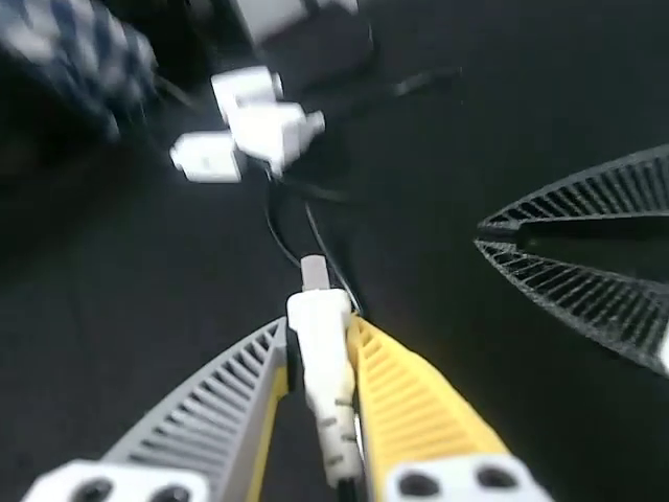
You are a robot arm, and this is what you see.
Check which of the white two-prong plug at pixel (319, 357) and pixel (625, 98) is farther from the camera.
pixel (625, 98)
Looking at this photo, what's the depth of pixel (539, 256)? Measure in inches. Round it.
roughly 6 inches
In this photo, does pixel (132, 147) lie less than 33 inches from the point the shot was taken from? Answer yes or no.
yes
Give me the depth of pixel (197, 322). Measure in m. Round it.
roughly 0.29 metres
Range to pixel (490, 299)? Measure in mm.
roughly 253 millimetres
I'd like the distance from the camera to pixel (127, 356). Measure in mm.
roughly 284 millimetres
